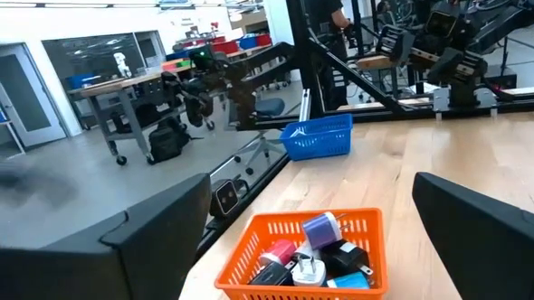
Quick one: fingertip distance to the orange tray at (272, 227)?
Close to 25.4 centimeters.
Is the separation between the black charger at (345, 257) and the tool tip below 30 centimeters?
yes
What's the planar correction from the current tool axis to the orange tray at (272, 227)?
You'd move 3.0 centimeters to the left and 16.7 centimeters down.
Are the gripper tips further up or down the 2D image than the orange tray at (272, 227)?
The gripper tips are further up in the 2D image.
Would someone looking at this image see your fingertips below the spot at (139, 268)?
No.
